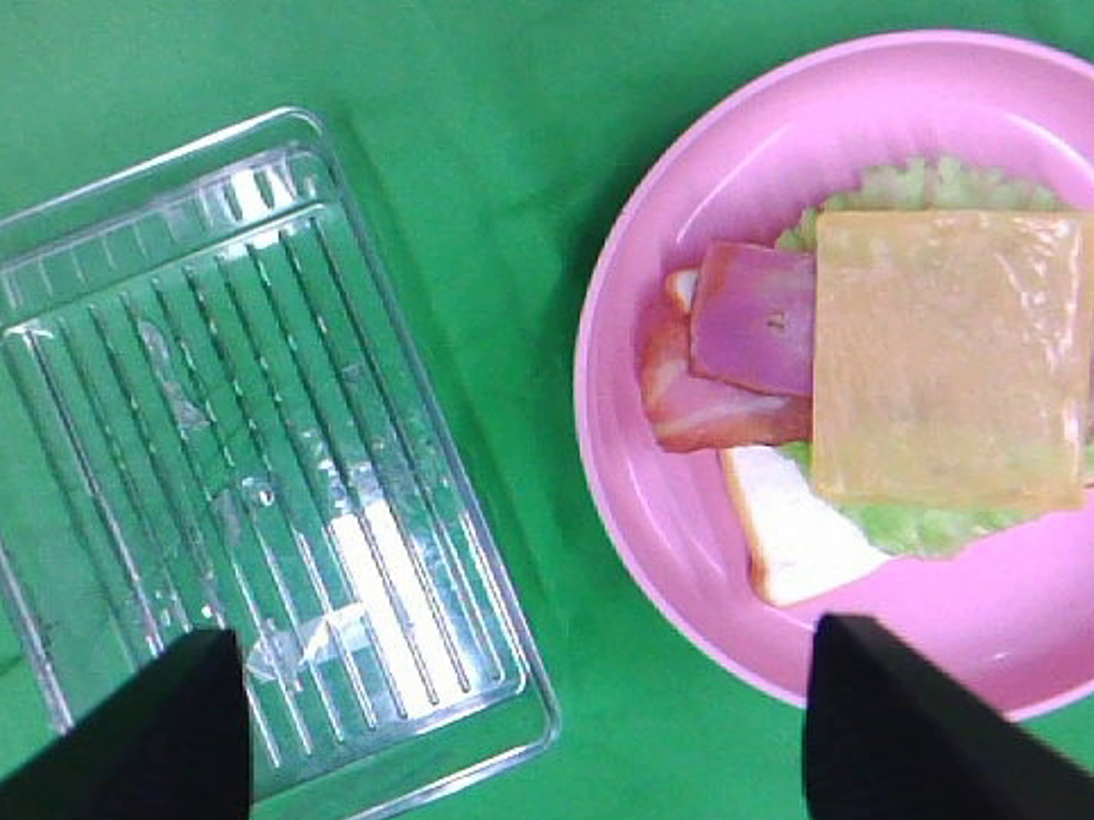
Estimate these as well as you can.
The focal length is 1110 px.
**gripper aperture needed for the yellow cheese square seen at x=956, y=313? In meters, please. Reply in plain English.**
Approximately 0.079 metres.

